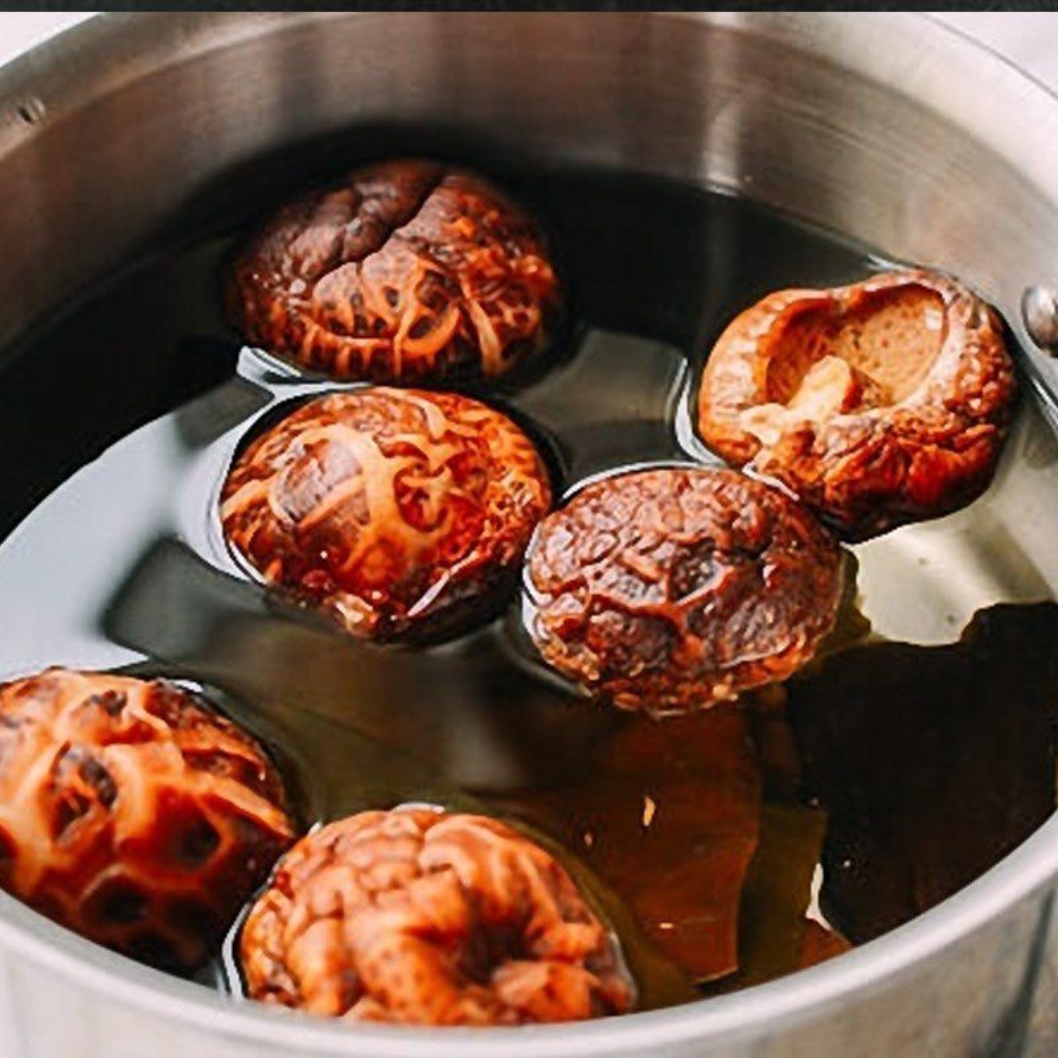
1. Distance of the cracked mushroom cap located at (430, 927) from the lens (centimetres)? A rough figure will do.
Around 53 centimetres.
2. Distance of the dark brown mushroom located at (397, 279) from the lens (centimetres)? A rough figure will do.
Around 64 centimetres.
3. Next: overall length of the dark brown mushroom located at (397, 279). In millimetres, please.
Around 52 millimetres.
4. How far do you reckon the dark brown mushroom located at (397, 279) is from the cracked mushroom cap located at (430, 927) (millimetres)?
Around 142 millimetres.
